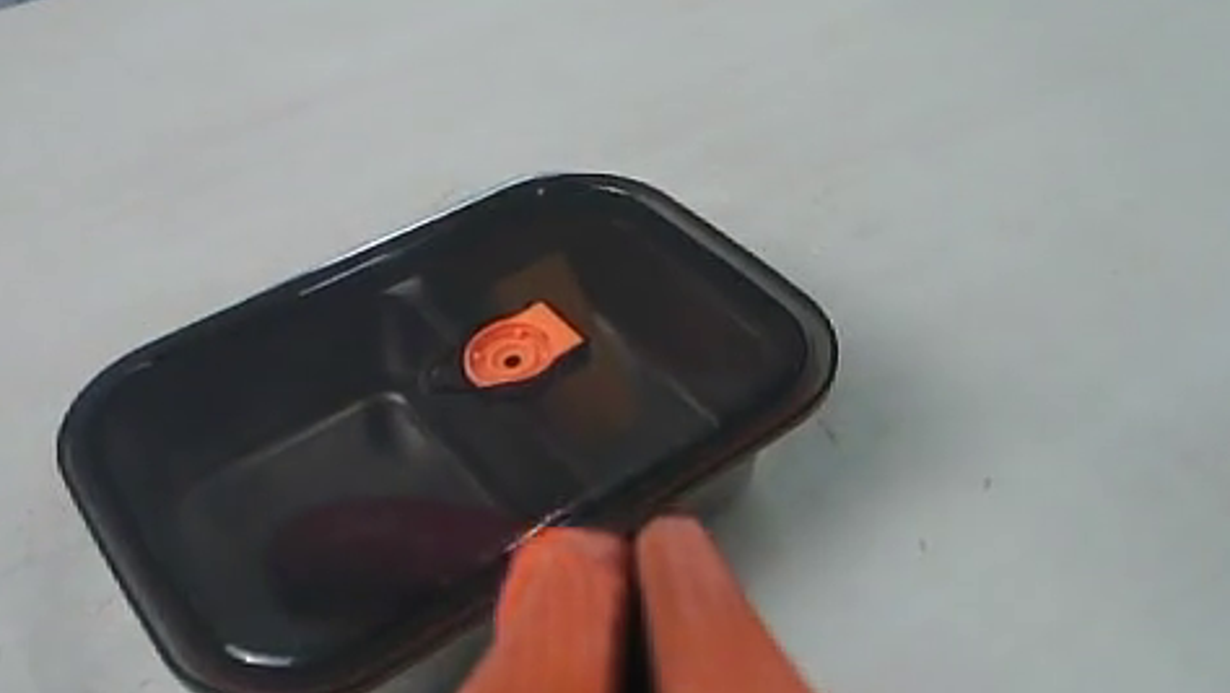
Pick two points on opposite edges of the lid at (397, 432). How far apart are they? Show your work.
Actual size ≈ 22.5 cm
Endpoints: (129, 591), (728, 239)
Size in pixels = √((728 − 129)² + (591 − 239)²) = 695 px
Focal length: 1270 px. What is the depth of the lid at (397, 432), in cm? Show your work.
Distance from the camera = focal length × actual size ÷ size in pixels = 1270 × 22.5 ÷ 695 = 41.1 cm
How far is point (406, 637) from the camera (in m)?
0.343
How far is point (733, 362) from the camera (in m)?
0.427
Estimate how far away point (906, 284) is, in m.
0.547
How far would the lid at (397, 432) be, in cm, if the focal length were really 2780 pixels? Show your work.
Distance from the camera = focal length × actual size ÷ size in pixels = 2780 × 22.5 ÷ 695 = 90.0 cm
